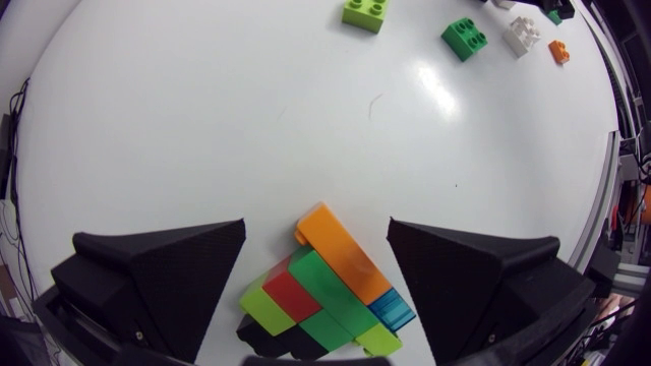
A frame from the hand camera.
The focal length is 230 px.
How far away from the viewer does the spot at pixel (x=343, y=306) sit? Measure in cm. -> Approximately 11.2 centimetres.
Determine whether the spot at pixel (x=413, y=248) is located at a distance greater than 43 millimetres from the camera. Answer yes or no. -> Yes.
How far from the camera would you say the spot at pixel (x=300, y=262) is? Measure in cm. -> Approximately 11.4 centimetres.
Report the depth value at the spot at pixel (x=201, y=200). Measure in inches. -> Approximately 5.8 inches.
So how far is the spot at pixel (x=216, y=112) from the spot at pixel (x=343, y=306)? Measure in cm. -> Approximately 15.2 centimetres.
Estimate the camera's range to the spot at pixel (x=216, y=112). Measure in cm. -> Approximately 15.4 centimetres.
